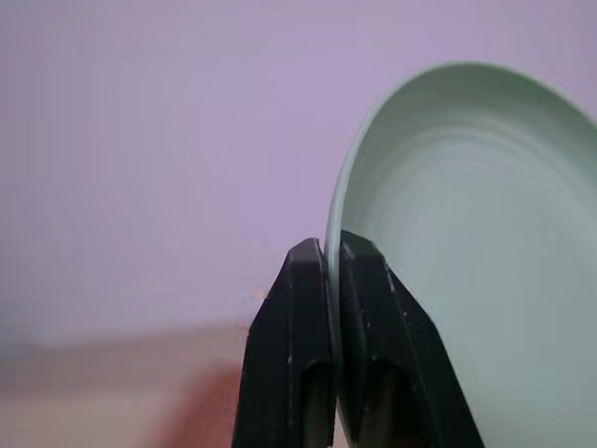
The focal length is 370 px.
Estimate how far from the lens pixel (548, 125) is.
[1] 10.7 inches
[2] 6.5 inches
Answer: [2] 6.5 inches
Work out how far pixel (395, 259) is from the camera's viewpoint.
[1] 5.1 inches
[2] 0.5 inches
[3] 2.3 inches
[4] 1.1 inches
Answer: [1] 5.1 inches
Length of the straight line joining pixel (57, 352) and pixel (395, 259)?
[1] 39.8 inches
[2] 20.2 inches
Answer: [1] 39.8 inches
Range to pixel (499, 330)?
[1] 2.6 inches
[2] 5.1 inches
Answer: [2] 5.1 inches
